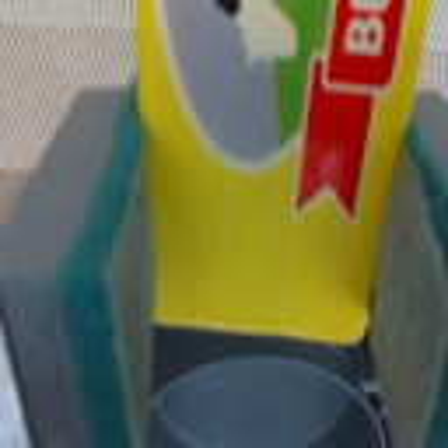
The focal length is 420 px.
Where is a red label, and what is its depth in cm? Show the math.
Position in the image: (365, 33)
Opposite edges: (335, 38), (398, 46)
Size in the image = sqrt((398 - 335)^2 + (46 - 38)^2) = 64 px
Physical size: about 1.0 cm
Distance = focal length * physical size / size in the image = 420 * 1.0 / 64 = 6.6 cm
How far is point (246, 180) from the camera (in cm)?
7.8
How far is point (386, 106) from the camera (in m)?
0.072
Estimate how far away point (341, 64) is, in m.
0.070
